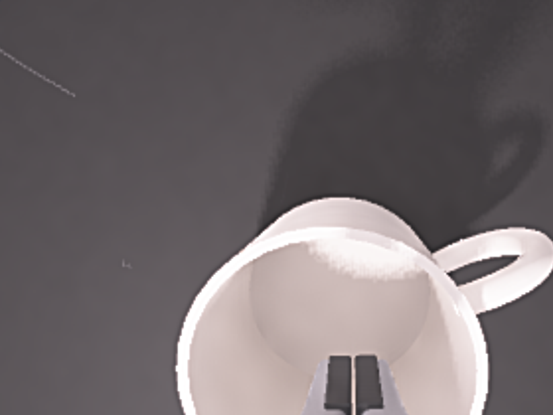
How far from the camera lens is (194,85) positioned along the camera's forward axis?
0.230 metres

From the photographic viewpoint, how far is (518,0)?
0.676ft

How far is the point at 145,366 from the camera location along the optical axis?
0.810 ft

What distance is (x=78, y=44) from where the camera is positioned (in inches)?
9.29

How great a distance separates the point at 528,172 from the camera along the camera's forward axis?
21.0cm

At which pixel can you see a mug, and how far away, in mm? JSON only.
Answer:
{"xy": [344, 315], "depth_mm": 225}
